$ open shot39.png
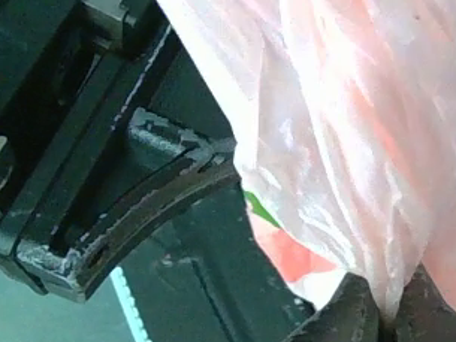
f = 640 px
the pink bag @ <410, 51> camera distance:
12.4 centimeters
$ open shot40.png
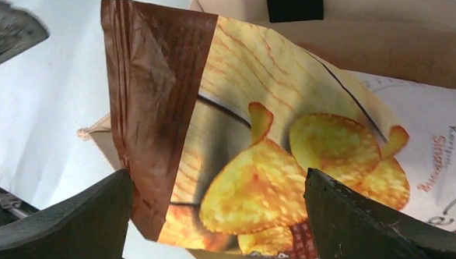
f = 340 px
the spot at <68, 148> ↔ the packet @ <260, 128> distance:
48.3 centimeters
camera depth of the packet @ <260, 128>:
16.2 centimeters
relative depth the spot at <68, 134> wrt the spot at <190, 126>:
39.7 centimeters
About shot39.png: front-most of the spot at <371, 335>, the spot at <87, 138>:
the spot at <371, 335>
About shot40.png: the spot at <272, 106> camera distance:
15.9 centimeters
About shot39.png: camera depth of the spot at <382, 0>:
12.3 centimeters
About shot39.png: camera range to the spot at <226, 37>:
13.7 centimeters
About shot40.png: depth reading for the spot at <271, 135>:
16.4 centimeters
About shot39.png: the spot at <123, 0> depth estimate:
15.0 centimeters
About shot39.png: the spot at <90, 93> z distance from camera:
15.3 centimeters
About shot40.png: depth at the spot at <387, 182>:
17.0 centimeters
